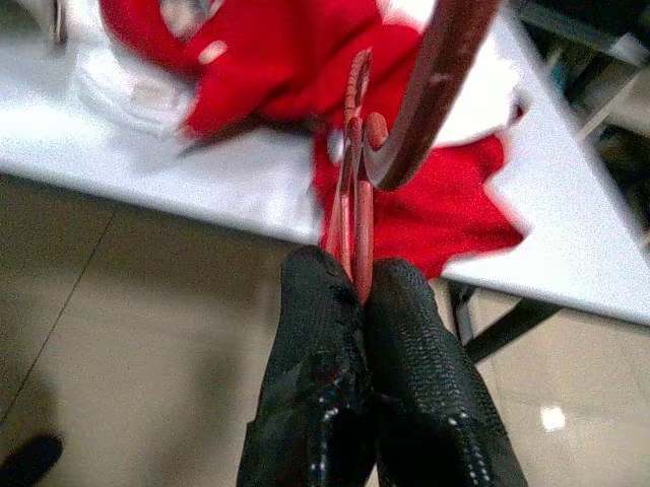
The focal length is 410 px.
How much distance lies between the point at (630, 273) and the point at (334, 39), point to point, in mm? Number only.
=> 337
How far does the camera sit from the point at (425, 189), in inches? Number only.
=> 12.2
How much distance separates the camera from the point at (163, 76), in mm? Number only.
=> 287
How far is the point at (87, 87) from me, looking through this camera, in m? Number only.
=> 0.281
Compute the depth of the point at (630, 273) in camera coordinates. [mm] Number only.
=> 372
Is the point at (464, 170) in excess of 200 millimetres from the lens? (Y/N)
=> Y.
